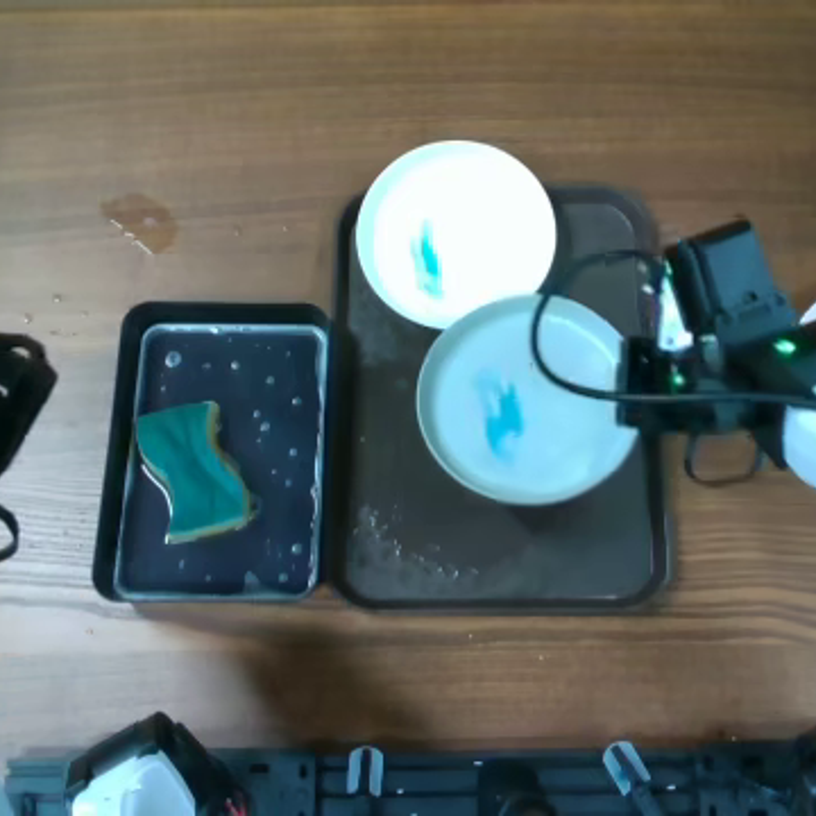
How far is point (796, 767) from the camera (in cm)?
71.0
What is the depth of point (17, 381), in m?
0.603
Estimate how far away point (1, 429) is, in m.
0.591
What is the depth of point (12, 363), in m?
0.599
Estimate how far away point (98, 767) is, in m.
0.682
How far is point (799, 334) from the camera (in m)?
0.588
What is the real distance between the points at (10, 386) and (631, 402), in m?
0.409
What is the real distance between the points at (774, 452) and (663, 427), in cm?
15.8
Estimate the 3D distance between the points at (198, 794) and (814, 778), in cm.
41.8
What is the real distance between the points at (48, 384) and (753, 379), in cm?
40.6
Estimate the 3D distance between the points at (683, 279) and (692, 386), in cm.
8.0
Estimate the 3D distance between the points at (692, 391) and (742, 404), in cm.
12.2
